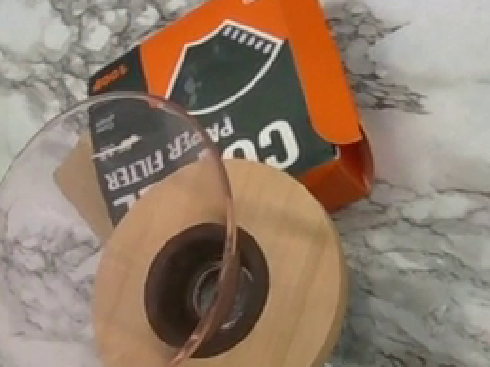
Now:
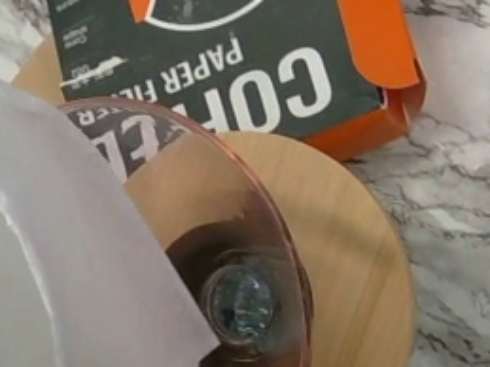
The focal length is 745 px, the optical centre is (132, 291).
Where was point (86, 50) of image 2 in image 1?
[112, 133]
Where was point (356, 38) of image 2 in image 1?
[315, 111]
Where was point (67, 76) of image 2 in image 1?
[97, 152]
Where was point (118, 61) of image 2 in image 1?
[135, 139]
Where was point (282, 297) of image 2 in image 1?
[247, 279]
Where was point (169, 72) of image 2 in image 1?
[173, 142]
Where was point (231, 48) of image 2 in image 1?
[224, 125]
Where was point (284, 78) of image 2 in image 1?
[263, 143]
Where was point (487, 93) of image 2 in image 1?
[428, 161]
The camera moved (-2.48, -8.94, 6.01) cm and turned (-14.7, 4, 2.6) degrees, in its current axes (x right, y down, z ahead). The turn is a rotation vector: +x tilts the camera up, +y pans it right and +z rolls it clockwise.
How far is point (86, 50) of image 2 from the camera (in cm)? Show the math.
Same point in image 1: (112, 133)
Lens distortion: small
Without the rotation = (112, 133) rotated by (14.7, -4, -2.6) degrees = (43, -82)
Parallax in y = -82 - 50 = -132 px
Pixels from centre = -82 - 291 = -373 px
Depth = (focal length × move down - pixels from centre × move ahead) / parallax = (745 × (-8.94) - (-373) × 6.01) / (-132) = (-6660.3 - (-2241.73)) / (-132) = -4418.57 / (-132) = 33.5 cm
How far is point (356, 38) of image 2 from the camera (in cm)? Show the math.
Same point in image 1: (315, 111)
Lens distortion: small
Without the rotation = (315, 111) rotated by (14.7, -4, -2.6) degrees = (263, -113)
Parallax in y = -113 - 38 = -151 px
Pixels from centre = -113 - 291 = -404 px
Depth = (focal length × move down - pixels from centre × move ahead) / parallax = (745 × (-8.94) - (-404) × 6.01) / (-151) = (-6660.3 - (-2428.04)) / (-151) = -4232.26 / (-151) = 28.0 cm
